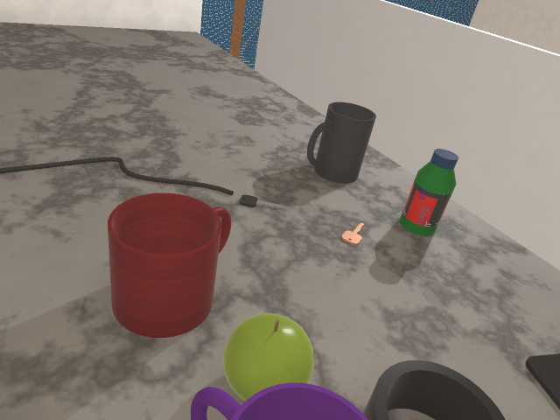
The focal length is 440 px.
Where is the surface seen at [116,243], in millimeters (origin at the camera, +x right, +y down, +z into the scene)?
(-122, 25, 327)

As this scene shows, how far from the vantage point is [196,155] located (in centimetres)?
65.6

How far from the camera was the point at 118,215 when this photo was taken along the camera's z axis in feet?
1.192

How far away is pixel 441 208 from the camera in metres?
0.553

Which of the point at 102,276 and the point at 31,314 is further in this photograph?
the point at 102,276

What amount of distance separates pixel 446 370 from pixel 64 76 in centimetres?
83.1

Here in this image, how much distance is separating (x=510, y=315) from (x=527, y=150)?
1.466 ft

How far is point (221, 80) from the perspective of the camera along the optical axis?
0.978 m

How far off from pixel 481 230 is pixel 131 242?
0.468 meters

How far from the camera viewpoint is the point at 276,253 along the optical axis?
0.490 meters

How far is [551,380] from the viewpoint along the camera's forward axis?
15.35 inches

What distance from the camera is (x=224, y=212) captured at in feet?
1.349

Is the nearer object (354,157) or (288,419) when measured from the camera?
(288,419)

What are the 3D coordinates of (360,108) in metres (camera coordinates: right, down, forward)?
(0.122, -0.154, 0.660)

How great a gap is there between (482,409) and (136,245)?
311 millimetres

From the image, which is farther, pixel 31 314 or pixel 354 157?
pixel 354 157

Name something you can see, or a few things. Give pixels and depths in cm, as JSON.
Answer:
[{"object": "bottle", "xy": [430, 193], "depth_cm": 54.1}, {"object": "mug", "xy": [341, 142], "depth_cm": 62.4}, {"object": "key", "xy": [353, 235], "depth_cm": 54.0}]

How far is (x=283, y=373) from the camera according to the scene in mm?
297
